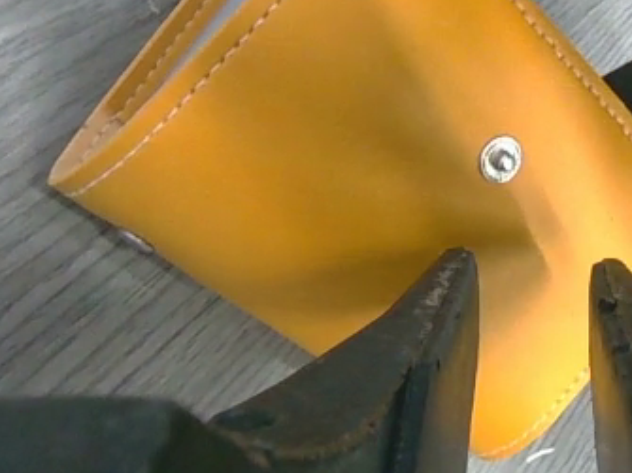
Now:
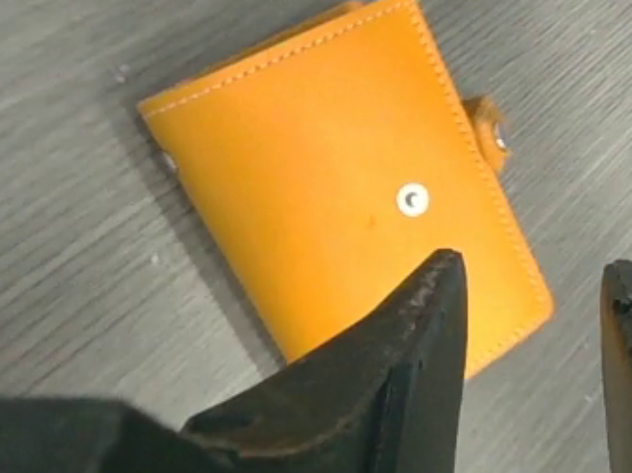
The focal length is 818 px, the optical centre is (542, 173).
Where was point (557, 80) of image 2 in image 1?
out of view
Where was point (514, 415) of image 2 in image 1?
hidden
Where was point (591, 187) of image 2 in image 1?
out of view
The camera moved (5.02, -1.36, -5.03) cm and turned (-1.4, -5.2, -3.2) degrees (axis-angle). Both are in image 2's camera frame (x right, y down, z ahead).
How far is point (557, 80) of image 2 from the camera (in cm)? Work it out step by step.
In image 1: out of view, so can't triangulate
Estimated depth ≈ 30.3 cm
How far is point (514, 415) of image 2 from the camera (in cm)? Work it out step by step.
In image 1: hidden, so can't triangulate
Estimated depth ≈ 28.0 cm
